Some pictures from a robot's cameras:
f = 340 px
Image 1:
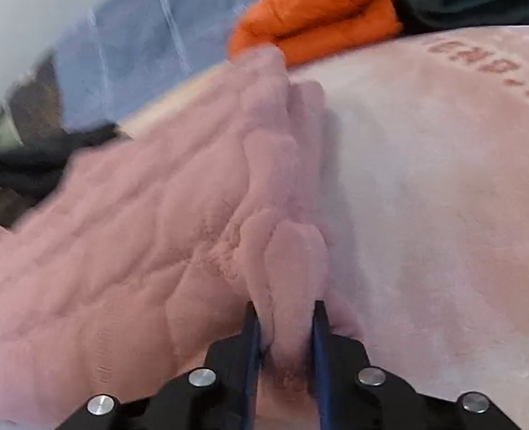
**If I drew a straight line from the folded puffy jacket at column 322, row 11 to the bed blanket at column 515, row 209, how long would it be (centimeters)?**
30.7

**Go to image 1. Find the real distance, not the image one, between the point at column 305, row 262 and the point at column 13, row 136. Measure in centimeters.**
175.6

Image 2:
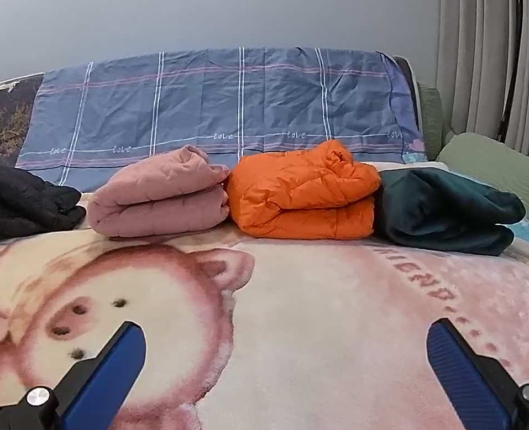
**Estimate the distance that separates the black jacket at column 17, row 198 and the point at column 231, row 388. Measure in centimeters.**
54.2

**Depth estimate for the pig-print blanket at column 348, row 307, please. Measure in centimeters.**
35.2

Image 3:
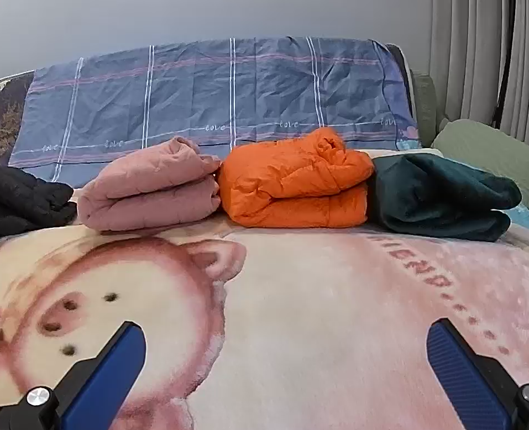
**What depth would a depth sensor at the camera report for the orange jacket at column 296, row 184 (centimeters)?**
48.2

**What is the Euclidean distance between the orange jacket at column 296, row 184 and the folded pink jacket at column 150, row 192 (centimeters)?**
22.0

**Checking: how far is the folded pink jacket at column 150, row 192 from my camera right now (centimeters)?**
50.2

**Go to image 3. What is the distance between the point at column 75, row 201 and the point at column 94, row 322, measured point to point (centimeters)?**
58.0

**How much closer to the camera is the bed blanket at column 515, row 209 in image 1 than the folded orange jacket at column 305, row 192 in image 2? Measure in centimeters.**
35.7

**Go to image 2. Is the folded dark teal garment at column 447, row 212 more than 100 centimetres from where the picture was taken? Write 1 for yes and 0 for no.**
0

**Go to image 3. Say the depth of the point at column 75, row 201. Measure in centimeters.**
80.0

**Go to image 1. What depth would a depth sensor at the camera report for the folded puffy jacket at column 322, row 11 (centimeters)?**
33.0

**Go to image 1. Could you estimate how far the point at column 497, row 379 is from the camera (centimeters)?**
9.9

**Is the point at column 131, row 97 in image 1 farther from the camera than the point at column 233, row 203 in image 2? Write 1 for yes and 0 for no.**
1

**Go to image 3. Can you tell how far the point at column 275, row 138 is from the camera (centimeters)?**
112.7

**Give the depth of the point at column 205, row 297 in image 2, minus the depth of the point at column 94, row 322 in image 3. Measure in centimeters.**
5.3

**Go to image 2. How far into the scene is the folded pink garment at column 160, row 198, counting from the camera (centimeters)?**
50.5

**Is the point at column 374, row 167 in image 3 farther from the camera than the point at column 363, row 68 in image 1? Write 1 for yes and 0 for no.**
1

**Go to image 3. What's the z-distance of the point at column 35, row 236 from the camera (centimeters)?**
50.2

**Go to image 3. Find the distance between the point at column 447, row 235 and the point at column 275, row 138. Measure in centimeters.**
76.3

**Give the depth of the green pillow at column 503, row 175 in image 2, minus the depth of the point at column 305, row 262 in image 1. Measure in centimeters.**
73.9

